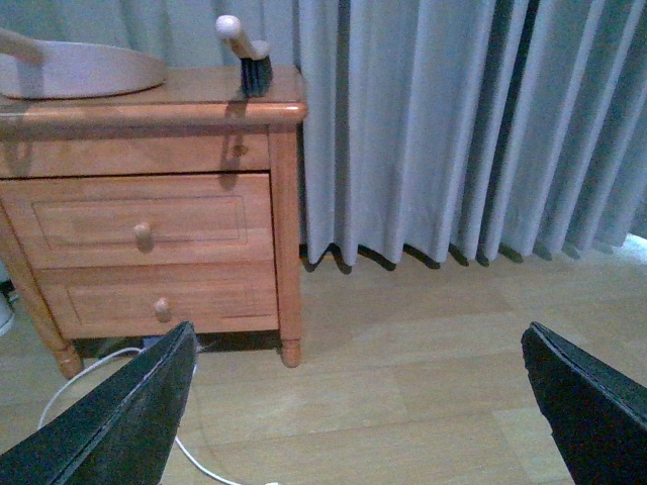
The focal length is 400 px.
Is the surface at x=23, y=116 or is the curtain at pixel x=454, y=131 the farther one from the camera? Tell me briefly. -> Farther: the curtain at pixel x=454, y=131
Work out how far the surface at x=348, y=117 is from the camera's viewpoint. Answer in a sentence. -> The depth is 0.842 m.
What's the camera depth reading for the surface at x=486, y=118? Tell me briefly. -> Looks like 0.864 m.
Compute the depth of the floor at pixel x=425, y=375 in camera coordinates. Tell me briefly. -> Around 0.820 m.
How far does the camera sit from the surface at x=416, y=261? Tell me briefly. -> Roughly 1.177 m.
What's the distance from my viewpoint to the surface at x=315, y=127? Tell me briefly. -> Roughly 0.839 m.
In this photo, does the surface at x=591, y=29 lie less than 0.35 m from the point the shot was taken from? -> nope
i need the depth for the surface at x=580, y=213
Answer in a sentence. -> I'd estimate 1.000 m.
